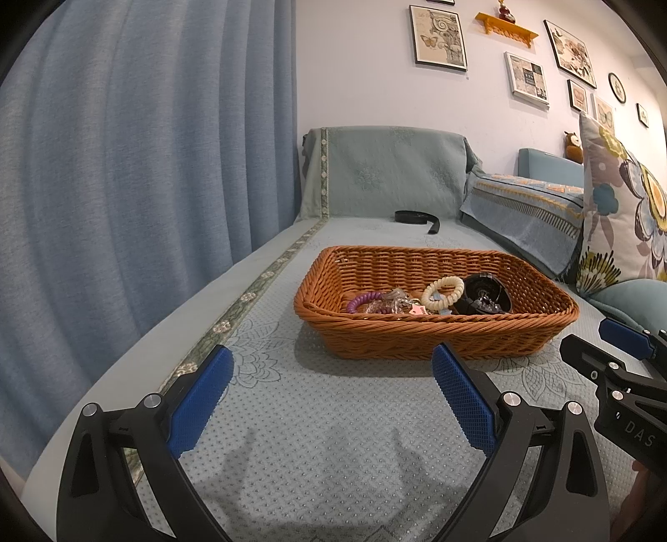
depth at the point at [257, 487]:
11.6 centimeters
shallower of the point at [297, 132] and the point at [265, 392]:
the point at [265, 392]
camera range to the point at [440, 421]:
15.9 centimeters
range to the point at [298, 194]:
119.4 centimeters
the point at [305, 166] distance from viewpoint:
115.2 centimeters
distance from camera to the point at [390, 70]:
102.0 centimeters
